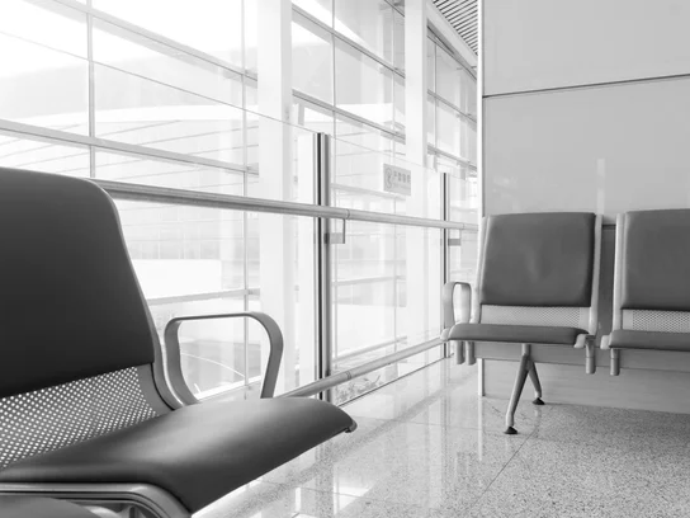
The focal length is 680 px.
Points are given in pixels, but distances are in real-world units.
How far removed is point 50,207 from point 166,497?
0.73 m

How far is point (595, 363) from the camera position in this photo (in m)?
2.94

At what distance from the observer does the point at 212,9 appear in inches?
285

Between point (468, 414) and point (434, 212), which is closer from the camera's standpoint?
point (468, 414)

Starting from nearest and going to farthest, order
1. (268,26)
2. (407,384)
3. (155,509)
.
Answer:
(155,509), (407,384), (268,26)

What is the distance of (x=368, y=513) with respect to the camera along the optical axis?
2063mm

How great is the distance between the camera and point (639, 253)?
10.1 ft

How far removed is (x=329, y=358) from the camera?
334 cm

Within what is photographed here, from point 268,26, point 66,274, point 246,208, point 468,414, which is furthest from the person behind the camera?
point 268,26

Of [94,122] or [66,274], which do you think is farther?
[94,122]

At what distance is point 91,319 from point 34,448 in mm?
283

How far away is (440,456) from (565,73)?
82.4 inches

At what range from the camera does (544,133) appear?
359 centimetres

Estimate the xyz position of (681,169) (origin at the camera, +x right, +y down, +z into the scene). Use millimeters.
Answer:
(1622, -431, 3291)

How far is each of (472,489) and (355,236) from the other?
2.26 metres

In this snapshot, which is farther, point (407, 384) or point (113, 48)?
point (113, 48)

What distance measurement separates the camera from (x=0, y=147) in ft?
6.62

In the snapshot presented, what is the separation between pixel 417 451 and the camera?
2721 mm

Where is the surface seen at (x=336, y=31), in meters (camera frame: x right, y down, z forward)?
(-0.11, -2.94, 8.82)

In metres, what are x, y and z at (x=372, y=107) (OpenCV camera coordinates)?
(0.40, -2.20, 9.91)

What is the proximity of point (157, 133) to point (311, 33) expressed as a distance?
3400 mm

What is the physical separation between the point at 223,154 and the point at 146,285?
335 cm

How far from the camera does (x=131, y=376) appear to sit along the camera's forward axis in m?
1.60
